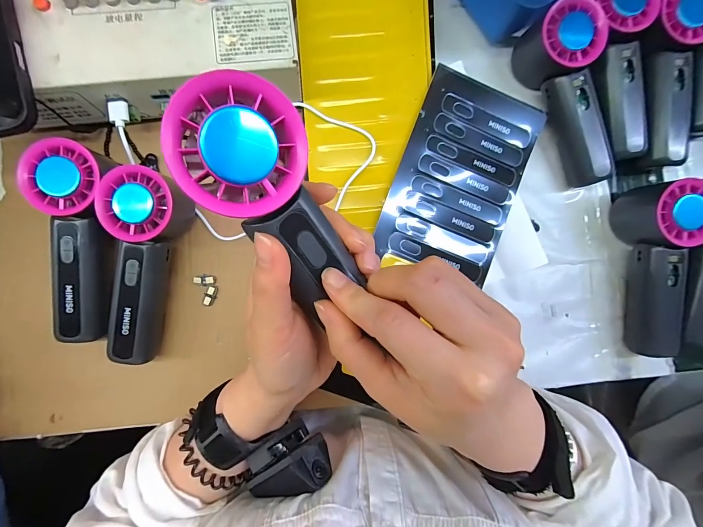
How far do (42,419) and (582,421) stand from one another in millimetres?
428

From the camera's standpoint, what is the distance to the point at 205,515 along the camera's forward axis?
238 mm

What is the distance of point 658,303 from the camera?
1.047ft

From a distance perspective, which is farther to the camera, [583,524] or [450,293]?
[583,524]

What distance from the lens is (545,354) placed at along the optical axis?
33.9 centimetres

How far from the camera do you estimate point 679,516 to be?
9.74 inches

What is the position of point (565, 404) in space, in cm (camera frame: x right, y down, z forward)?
(15.5, 10.2, 25.5)

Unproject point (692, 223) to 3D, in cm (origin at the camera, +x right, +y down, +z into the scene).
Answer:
(28.4, -3.4, 29.6)

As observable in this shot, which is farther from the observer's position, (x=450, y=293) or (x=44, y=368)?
(x=44, y=368)

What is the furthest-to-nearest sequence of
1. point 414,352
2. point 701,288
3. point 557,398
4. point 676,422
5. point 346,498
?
point 676,422 → point 701,288 → point 557,398 → point 346,498 → point 414,352

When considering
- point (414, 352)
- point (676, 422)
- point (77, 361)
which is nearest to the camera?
point (414, 352)

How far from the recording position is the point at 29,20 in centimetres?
23.3

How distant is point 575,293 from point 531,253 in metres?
0.061

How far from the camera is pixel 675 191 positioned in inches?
11.83

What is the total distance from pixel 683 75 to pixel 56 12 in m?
0.523

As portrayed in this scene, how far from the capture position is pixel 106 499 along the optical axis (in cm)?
24.5

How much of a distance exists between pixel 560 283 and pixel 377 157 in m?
0.216

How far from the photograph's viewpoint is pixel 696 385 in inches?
19.03

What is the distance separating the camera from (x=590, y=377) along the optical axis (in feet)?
1.116

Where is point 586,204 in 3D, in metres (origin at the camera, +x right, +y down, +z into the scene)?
(0.232, -0.059, 0.348)

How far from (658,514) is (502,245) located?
0.718 ft

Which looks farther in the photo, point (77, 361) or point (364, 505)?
point (77, 361)

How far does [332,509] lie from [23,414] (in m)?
0.280
